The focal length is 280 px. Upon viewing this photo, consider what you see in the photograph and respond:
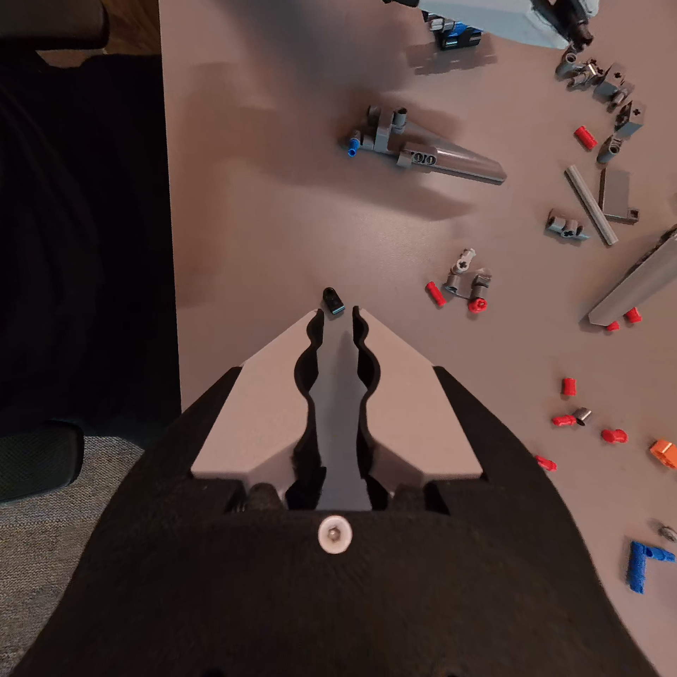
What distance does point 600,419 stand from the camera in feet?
0.545

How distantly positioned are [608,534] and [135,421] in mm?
431

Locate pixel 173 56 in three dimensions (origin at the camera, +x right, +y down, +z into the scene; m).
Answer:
(-0.108, -0.184, 0.186)

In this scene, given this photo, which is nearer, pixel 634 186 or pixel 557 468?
pixel 557 468

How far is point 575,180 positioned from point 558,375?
0.123m

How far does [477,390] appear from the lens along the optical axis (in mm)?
167

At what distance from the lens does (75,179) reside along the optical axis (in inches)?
9.84

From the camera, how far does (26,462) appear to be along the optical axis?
288mm

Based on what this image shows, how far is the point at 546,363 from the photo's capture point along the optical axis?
169 millimetres

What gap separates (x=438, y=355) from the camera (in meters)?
0.169

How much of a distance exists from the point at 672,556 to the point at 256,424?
0.236m

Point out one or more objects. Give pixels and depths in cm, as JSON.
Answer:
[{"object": "small black connector", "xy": [332, 302], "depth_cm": 16.6}]

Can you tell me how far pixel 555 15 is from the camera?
0.111 m

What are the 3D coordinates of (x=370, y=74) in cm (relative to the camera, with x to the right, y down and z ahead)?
(2.1, -17.4, 18.8)

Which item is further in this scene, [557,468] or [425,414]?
[557,468]

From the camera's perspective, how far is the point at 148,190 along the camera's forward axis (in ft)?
0.961

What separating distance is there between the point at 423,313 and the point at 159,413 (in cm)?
32.5
